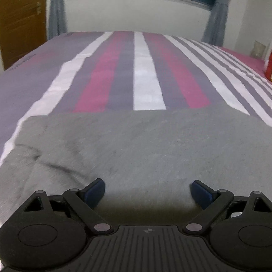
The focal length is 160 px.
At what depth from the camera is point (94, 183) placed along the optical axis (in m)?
0.115

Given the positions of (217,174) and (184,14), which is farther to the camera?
(184,14)

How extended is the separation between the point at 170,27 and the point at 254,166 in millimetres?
1817

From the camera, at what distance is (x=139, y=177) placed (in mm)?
143

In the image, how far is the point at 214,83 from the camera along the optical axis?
359mm

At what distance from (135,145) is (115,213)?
78mm

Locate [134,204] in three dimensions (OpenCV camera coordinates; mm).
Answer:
(-2, 59, 125)

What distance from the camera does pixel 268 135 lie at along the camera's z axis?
223 mm

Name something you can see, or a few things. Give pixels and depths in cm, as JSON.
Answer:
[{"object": "striped bedsheet", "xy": [146, 71], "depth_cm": 35.8}]

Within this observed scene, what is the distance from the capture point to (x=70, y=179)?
0.431 feet

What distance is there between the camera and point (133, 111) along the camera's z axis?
225 millimetres

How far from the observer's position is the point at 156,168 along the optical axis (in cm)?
15.1

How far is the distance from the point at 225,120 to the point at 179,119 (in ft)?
0.273

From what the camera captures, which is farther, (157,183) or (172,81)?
(172,81)

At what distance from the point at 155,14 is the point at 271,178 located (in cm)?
182.1

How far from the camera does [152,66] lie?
0.389 metres

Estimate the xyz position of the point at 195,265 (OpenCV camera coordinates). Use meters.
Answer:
(0.018, 0.043, 0.035)

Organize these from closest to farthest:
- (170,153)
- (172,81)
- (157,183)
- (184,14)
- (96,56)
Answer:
(157,183) < (170,153) < (172,81) < (96,56) < (184,14)
